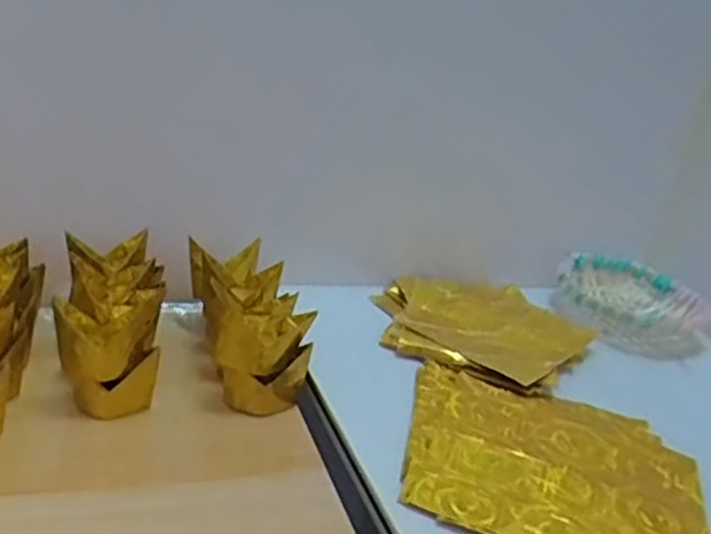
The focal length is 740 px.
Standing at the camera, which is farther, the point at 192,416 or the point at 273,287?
the point at 273,287

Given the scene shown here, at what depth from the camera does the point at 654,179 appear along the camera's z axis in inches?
24.58

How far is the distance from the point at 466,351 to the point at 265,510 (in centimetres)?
21.0

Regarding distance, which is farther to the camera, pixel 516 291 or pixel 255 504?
pixel 516 291

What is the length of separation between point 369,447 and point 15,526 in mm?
258

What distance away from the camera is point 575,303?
0.656 meters

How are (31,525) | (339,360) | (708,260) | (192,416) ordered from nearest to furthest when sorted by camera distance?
(31,525)
(192,416)
(339,360)
(708,260)

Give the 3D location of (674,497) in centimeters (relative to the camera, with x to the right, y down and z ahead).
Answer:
(17.8, 13.0, 43.9)

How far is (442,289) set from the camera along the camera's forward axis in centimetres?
63.4

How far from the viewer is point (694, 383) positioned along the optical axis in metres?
0.584

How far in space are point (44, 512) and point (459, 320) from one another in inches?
13.73

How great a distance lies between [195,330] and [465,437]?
21.1 centimetres

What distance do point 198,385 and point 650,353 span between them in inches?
14.66

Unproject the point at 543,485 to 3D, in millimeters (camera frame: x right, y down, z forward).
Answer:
(103, 121, 425)

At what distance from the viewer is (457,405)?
48.1 centimetres

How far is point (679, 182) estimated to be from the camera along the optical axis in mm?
613

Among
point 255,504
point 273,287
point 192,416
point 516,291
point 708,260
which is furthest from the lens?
point 708,260

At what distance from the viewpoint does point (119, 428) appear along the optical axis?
0.441 metres

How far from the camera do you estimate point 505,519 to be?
0.395 meters

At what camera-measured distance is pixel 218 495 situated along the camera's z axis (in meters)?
0.390

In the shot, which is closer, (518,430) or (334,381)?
(518,430)

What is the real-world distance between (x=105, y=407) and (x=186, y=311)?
146mm

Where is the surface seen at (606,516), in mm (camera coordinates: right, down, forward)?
(133, 133, 413)
